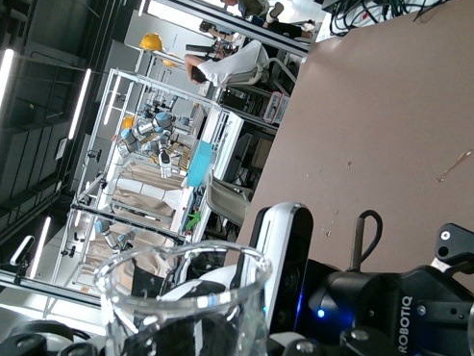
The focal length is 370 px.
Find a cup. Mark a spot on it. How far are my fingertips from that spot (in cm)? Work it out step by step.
Where the fingertips would meet: at (201, 310), depth ~ 16.4 cm
Cup: at (187, 334), depth ~ 9.1 cm
Ahead = object depth - fingertip depth = 9.1 - 16.4 = -7.3 cm
Right of the fingertips ~ 0.1 cm
Down from the fingertips ~ -2.0 cm
Distance = sqrt(ahead**2 + right**2 + down**2) = sqrt((-7.3)**2 + 0.1**2 + (-2.0)**2) = 7.6 cm
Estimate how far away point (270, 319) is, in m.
0.23
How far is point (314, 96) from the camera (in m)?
1.11
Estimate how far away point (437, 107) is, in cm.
55.6
